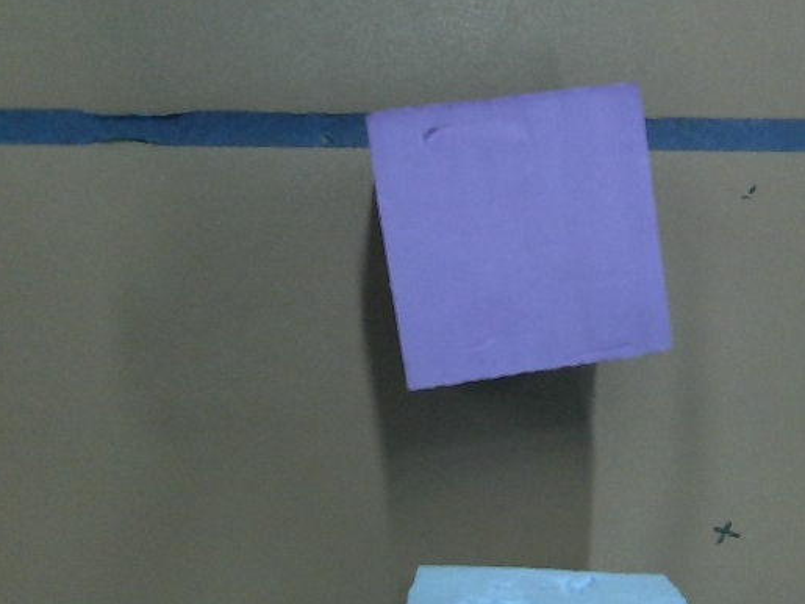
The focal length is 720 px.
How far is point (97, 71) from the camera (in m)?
0.202
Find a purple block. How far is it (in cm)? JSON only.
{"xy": [518, 201], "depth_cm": 15.6}
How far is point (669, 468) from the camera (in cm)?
22.5
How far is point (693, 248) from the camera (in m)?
0.223
